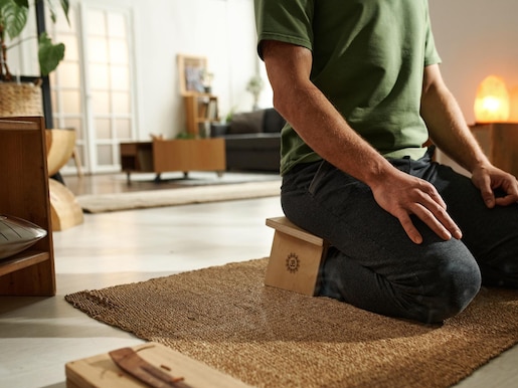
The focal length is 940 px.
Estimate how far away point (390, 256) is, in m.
2.002
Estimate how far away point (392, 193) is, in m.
1.975
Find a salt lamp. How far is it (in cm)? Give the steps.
Position in the image: (492, 101)
Endpoints: (490, 122), (494, 75)
Span in the image = √((494 - 490)² + (122 - 75)²) = 47 px
Physical span ≈ 19.0 cm
Depth = focal length × physical span / span in the image = 940 × 19.0 / 47 = 380.0 cm
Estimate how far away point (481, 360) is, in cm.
181.3
